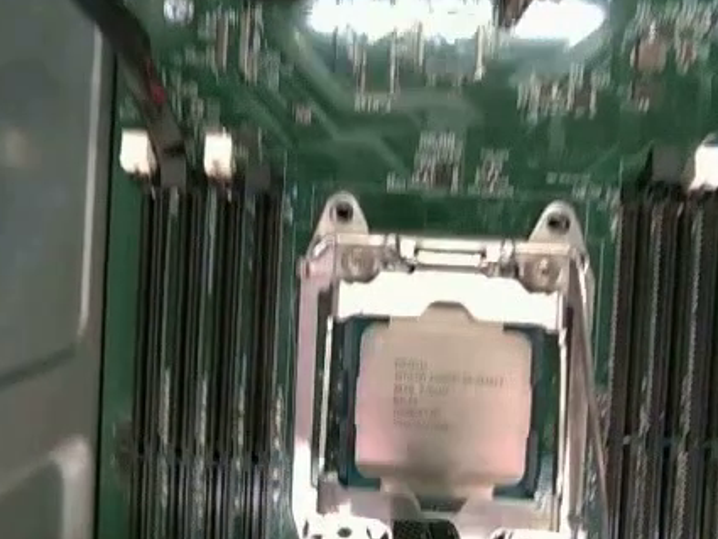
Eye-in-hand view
Question: Estimate how far from the lens the thin metal cpu cover located at (318, 389) is.
Answer: around 17.6 cm

Question: From this vantage point, how far off is the silvery square cpu located at (440, 396)?
Answer: around 16.9 cm

Question: Find the depth of the surface at (409, 455).
Answer: around 17.1 cm

Question: Guess how far the surface at (299, 166) is from the lens.
Answer: around 17.5 cm

